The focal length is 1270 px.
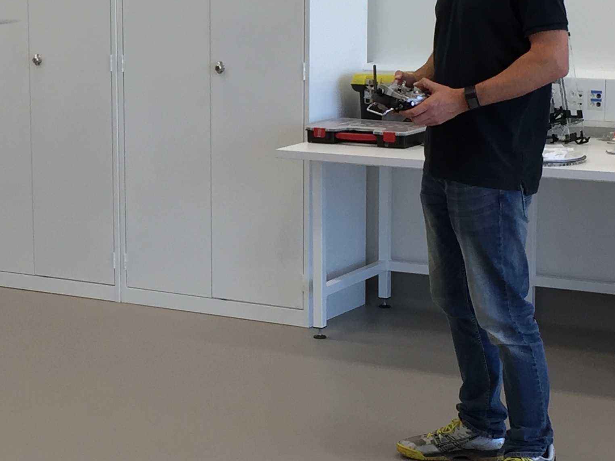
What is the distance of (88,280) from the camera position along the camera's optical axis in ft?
17.1

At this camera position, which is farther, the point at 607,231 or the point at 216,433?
the point at 607,231

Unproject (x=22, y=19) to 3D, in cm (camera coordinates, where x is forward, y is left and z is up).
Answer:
(512, 117, 87)

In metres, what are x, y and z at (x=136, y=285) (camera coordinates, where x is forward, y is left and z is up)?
(5.12, 0.69, -0.22)

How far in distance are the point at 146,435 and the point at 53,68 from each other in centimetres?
199

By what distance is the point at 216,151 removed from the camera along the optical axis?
4.88m

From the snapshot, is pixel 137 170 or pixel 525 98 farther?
pixel 137 170

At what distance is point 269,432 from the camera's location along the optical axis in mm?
3707

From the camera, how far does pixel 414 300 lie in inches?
206

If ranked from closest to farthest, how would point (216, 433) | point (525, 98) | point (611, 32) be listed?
point (525, 98)
point (216, 433)
point (611, 32)

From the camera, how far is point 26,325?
4806mm

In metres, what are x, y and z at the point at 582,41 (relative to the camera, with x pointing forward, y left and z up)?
(4.78, -1.02, 0.70)

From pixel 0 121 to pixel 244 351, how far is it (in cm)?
157

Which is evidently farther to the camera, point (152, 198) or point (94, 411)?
point (152, 198)

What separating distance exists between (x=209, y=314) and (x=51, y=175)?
0.89 m

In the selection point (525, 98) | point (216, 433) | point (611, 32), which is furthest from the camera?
point (611, 32)

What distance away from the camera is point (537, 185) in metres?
3.13

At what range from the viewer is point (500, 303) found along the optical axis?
3186mm

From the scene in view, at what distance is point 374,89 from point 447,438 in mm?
972

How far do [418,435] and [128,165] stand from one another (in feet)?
6.24

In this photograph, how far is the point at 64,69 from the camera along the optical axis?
509 centimetres

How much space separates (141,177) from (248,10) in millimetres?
815

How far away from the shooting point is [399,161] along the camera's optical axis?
4.31m
